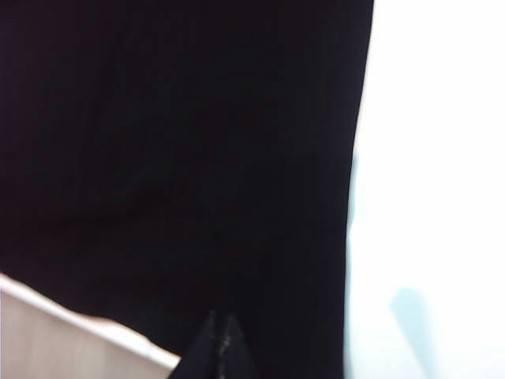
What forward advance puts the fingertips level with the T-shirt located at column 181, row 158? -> It's 5.3 in.
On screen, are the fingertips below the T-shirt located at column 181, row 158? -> Yes.
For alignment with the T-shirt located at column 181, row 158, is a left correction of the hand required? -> Yes.
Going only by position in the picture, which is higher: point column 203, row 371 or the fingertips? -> In the picture, the fingertips appear higher than point column 203, row 371.
